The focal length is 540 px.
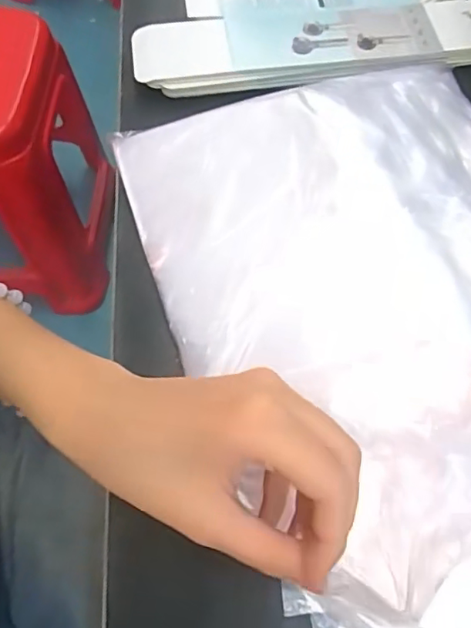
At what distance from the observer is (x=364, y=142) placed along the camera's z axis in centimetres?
33.4

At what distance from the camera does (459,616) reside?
0.261 m

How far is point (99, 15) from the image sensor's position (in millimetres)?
1333

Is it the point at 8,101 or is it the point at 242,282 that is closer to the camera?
the point at 242,282

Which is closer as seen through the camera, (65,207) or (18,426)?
(18,426)

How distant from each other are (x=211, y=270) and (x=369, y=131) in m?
0.140

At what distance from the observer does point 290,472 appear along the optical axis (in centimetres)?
20.9

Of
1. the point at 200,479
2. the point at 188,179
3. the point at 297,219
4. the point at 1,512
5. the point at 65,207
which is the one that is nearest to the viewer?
the point at 200,479

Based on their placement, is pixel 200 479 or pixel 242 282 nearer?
pixel 200 479

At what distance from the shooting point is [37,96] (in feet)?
2.504

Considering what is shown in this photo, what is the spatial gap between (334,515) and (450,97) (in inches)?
12.64

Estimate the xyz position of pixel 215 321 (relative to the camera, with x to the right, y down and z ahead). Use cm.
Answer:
(-1.1, 0.4, 31.6)

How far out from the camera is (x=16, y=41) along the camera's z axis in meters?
0.722

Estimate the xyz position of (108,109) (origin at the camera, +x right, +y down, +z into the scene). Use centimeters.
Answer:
(-37.4, -61.1, 158.4)

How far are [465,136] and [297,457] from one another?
10.95 inches

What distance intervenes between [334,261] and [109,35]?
133.0cm

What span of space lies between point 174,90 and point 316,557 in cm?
32.2

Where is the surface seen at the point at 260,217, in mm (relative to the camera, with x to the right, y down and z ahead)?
(16, -60, 329)

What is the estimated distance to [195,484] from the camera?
8.79 inches

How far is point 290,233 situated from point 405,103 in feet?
0.479

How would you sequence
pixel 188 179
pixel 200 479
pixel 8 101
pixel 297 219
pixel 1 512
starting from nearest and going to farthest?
1. pixel 200 479
2. pixel 297 219
3. pixel 188 179
4. pixel 1 512
5. pixel 8 101

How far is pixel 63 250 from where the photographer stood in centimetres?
90.8

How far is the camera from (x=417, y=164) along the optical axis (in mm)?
337
